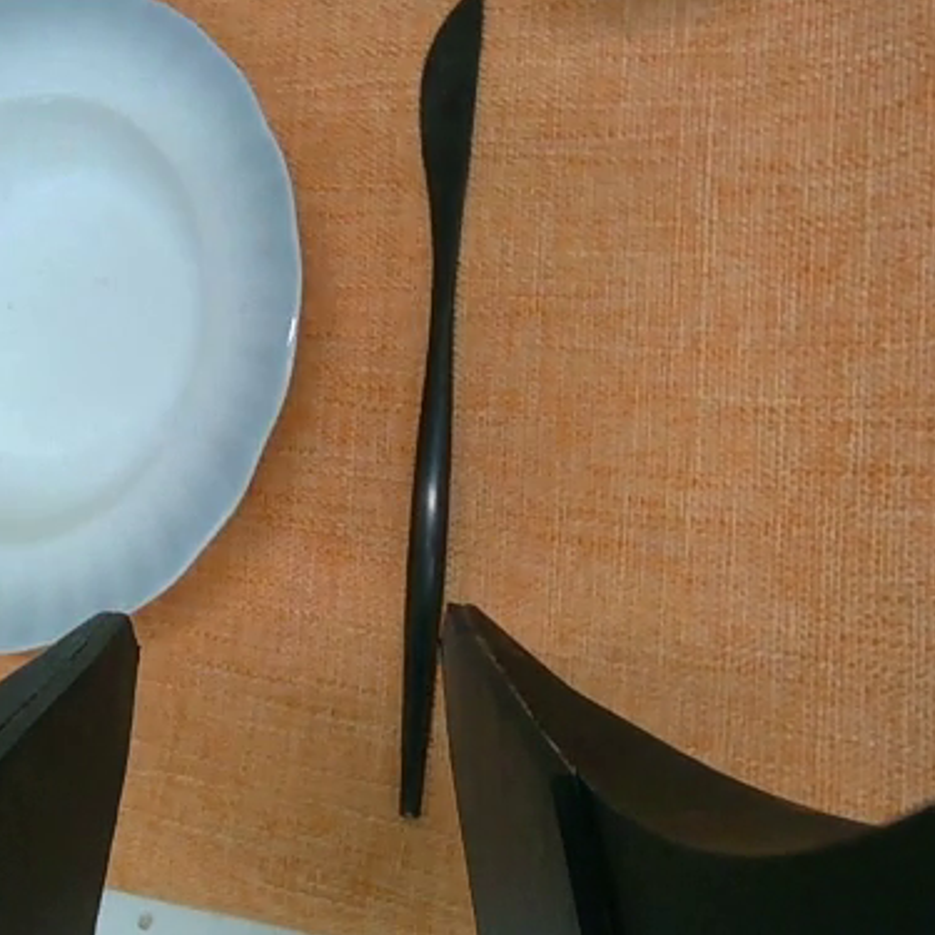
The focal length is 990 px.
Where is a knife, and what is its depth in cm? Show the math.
Position in the image: (447, 108)
Endpoints: (399, 811), (454, 7)
Size in the image = sqrt((454 - 399)**2 + (811 - 7)**2) = 806 px
Real size ~ 20.7 cm
Depth = focal length * real size / size in the image = 990 * 20.7 / 806 = 25.4 cm
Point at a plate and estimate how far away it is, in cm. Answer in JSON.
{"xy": [26, 335], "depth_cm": 29.5}
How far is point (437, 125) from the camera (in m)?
0.255
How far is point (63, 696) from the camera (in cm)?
10.8
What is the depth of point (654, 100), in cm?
23.6
